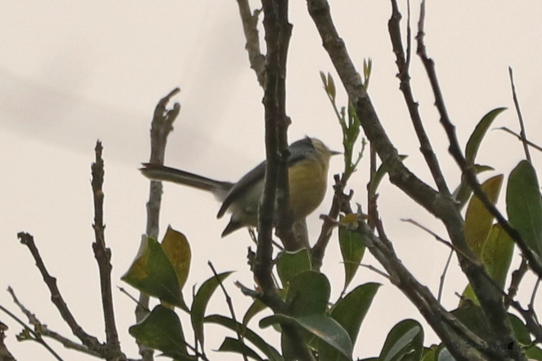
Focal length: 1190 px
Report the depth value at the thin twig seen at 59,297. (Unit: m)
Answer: 0.694 m
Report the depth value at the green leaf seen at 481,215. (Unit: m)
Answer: 0.629 m
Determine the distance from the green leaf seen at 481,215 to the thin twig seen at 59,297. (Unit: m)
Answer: 0.248 m
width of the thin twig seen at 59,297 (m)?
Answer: 0.006 m
